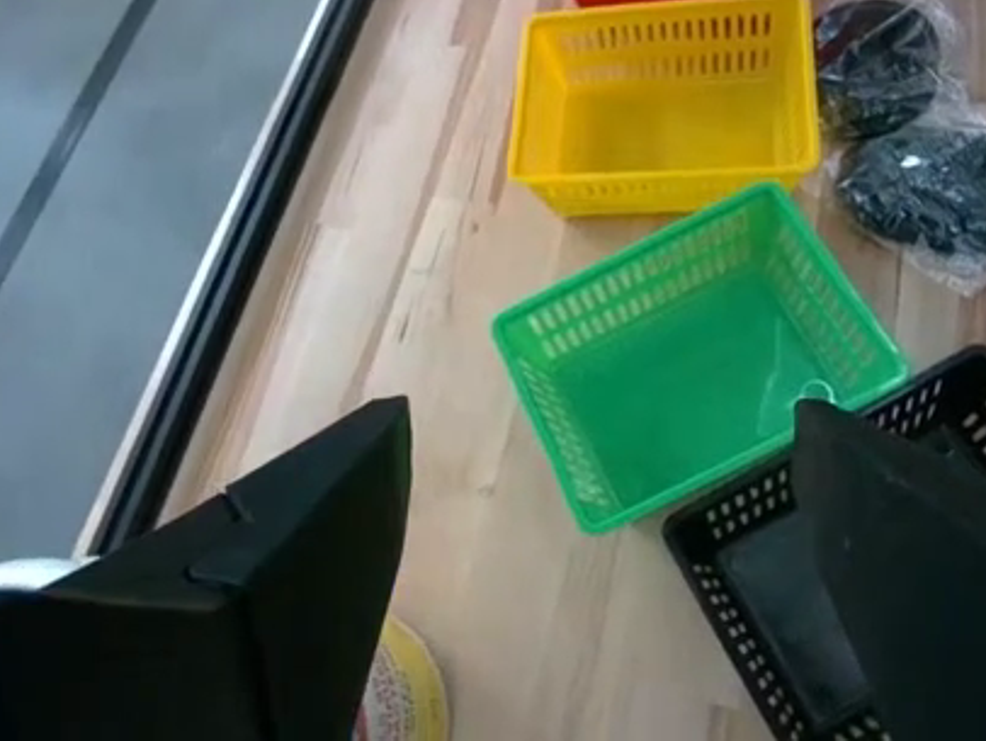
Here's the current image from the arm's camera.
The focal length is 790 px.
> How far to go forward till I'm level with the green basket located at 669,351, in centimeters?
Still 27.7 centimeters.
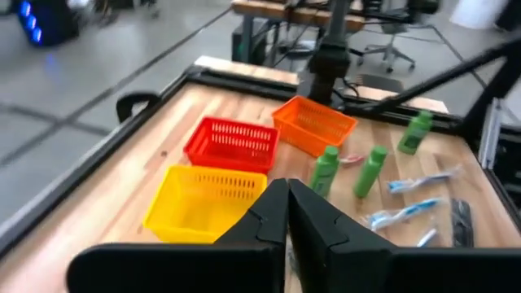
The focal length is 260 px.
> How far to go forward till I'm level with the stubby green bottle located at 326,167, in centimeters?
Still 28.6 centimeters.
